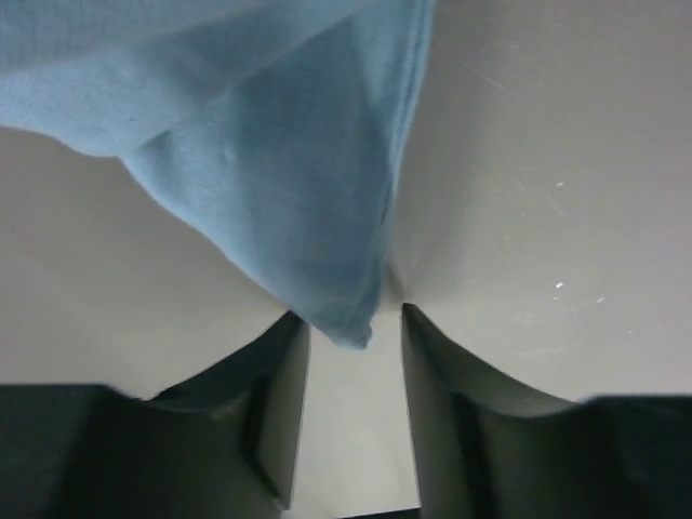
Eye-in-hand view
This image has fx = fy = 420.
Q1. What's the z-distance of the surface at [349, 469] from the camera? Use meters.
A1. approx. 0.257 meters

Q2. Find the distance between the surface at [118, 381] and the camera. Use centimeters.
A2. approx. 18.1 centimeters

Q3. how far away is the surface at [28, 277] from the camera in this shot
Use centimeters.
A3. approx. 13.6 centimeters

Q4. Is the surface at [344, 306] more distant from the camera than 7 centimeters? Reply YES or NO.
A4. YES

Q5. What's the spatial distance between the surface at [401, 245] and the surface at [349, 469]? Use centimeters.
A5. approx. 18.1 centimeters

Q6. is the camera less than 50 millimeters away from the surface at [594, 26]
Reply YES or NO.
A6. NO

